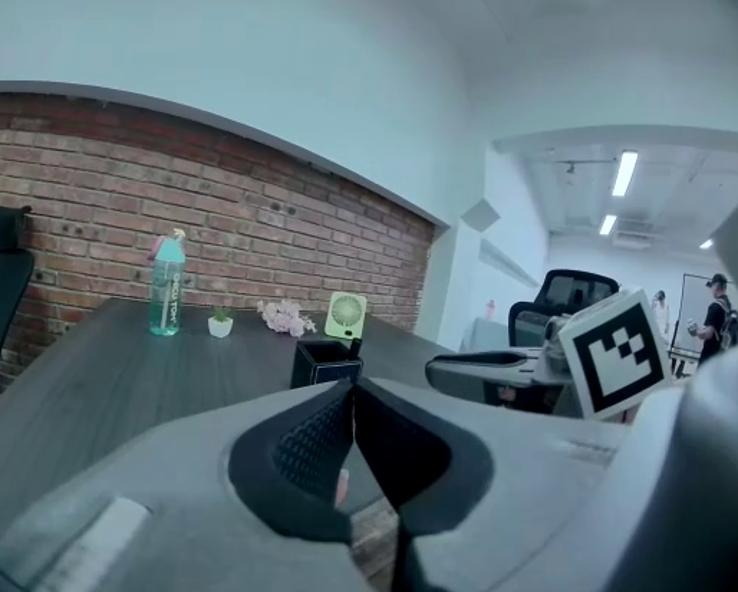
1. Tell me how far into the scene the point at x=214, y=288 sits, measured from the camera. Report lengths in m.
0.727
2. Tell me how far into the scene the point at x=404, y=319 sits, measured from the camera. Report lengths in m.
1.507
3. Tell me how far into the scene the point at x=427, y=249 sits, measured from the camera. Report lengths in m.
1.521
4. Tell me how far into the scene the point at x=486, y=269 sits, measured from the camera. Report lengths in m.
2.177
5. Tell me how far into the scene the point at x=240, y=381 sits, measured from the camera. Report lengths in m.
0.387
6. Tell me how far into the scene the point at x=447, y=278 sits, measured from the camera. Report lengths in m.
1.446
